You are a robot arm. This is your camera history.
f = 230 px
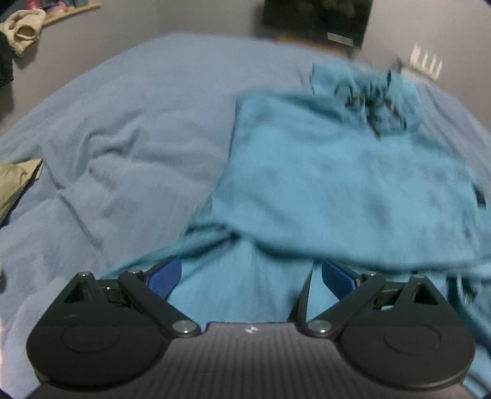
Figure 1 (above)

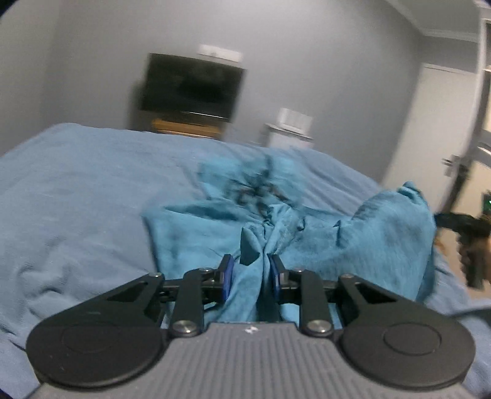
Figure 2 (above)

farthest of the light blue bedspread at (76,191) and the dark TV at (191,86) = the dark TV
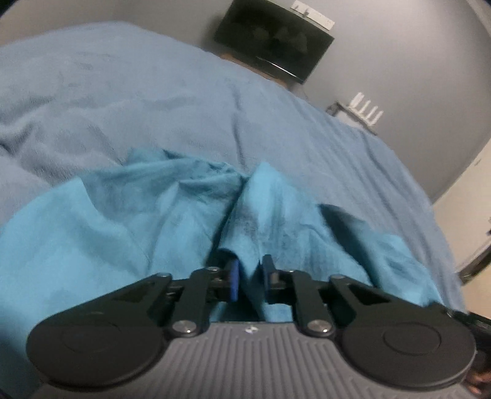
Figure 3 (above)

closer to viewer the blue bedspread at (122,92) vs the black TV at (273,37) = the blue bedspread
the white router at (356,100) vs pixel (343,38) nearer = pixel (343,38)
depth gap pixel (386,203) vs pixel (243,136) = 16.6 centimeters
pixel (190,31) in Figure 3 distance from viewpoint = 141.1 centimeters
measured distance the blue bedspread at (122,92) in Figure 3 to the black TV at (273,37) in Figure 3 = 148.9 centimeters
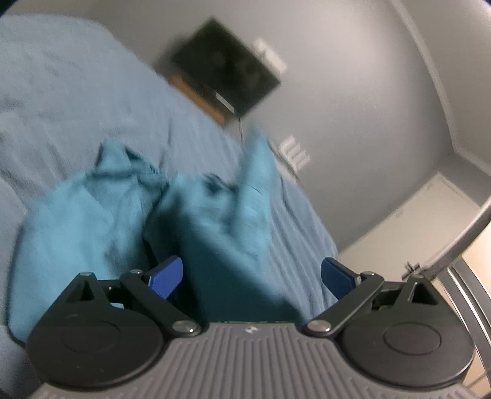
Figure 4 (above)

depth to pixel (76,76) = 33.0 centimeters
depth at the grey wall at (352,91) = 183.5 centimeters
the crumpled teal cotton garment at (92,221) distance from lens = 22.9 centimeters
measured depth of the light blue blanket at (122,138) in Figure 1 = 32.4 centimeters
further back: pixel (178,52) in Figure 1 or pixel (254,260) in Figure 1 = pixel (178,52) in Figure 1
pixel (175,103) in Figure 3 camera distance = 39.1 centimeters
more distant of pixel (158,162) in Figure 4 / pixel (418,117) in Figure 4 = pixel (418,117) in Figure 4
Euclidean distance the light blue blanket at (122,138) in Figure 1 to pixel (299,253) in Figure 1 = 31.8 centimeters
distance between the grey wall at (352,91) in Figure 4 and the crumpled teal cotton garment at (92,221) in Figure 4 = 227.8 centimeters
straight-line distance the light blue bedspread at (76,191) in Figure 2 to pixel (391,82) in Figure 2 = 315.0 centimeters
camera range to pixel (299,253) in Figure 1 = 23.8 centimeters
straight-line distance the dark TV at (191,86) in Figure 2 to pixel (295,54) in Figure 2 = 104.7 centimeters
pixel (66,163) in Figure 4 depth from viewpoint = 23.2 centimeters
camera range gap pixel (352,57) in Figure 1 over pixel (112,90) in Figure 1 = 102.3 centimeters
